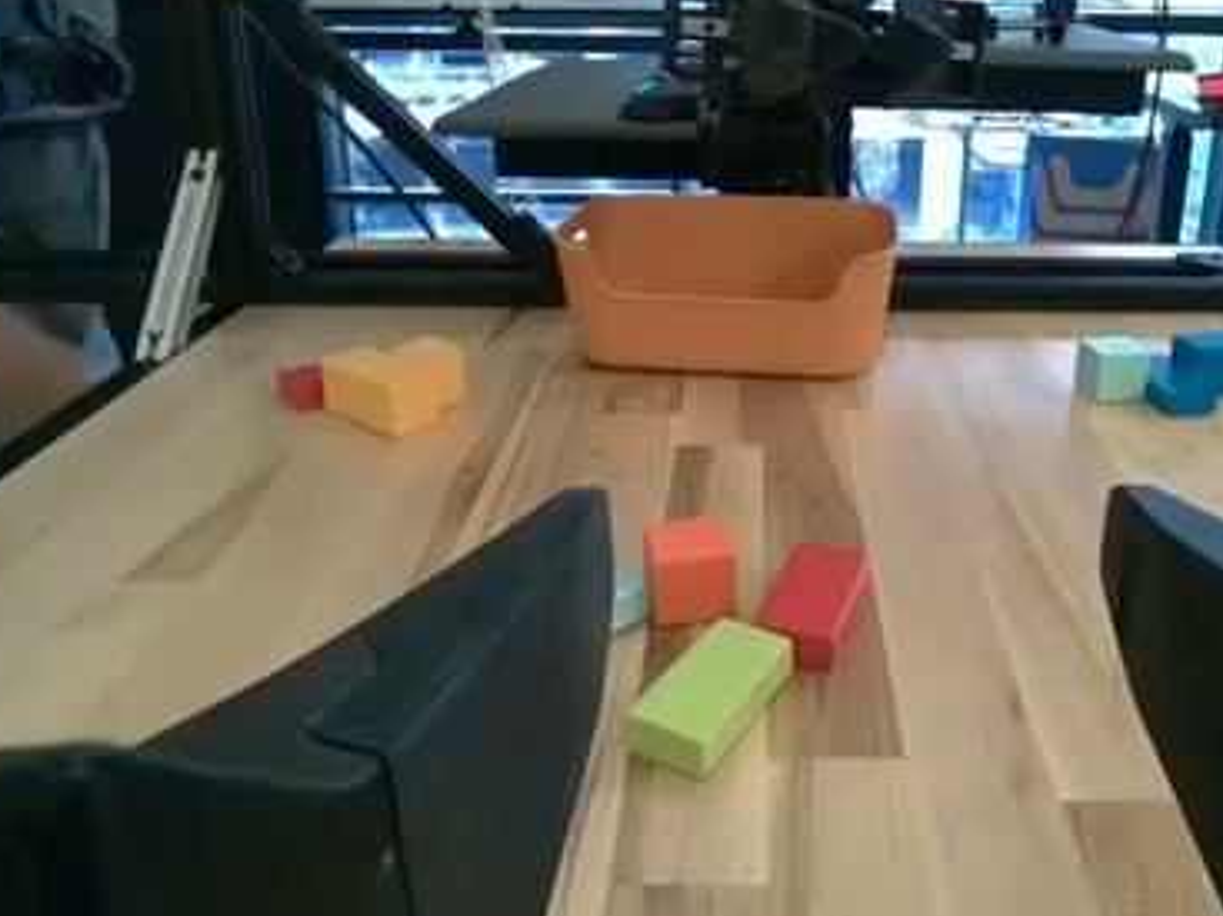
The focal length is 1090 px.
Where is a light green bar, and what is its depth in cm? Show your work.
Pixel: (708, 694)
Opposite edges: (674, 667), (744, 724)
Span in the image = √((744 - 674)² + (724 - 667)²) = 90 px
Actual span ≈ 3.0 cm
Distance from the camera = focal length × actual span / span in the image = 1090 × 3.0 / 90 = 36.3 cm
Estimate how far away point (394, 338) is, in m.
0.697
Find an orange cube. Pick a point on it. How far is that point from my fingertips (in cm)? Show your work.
Where the fingertips would meet: pixel (875, 532), depth ≈ 10.9 cm
Orange cube: pixel (688, 544), depth ≈ 40.7 cm
Ahead = object depth - fingertip depth = 40.7 - 10.9 = 29.8 cm
Right of the fingertips ≈ -4.2 cm
Down from the fingertips ≈ 5.5 cm
Distance = √(ahead² + right² + down²) = √(29.8² + (-4.2)² + 5.5²) = 30.6 cm
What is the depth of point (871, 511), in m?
0.493
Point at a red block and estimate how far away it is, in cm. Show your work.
Pixel: (811, 604)
Opposite edges: (773, 586), (850, 620)
Span in the image = √((850 - 773)² + (620 - 586)²) = 84 px
Actual span ≈ 3.2 cm
Distance from the camera = focal length × actual span / span in the image = 1090 × 3.2 / 84 = 41.5 cm
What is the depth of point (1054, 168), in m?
3.462
